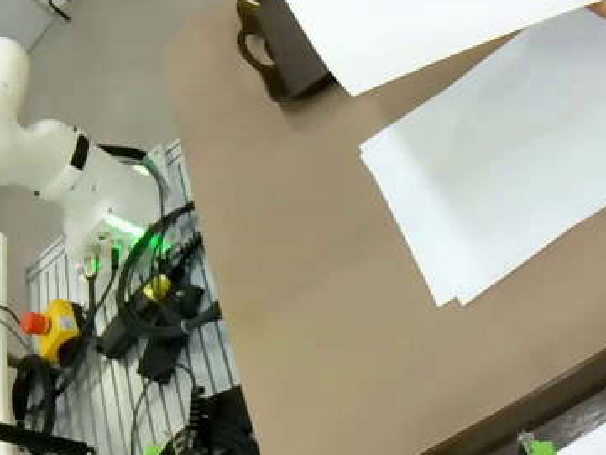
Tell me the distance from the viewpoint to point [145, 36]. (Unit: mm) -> 3103
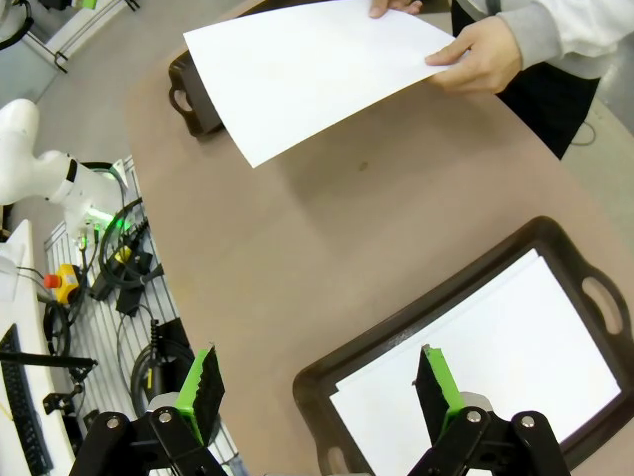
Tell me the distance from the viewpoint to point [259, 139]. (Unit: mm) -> 311
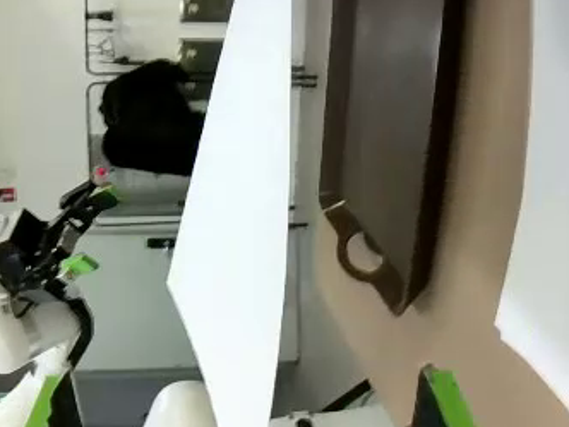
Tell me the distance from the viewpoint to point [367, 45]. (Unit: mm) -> 671
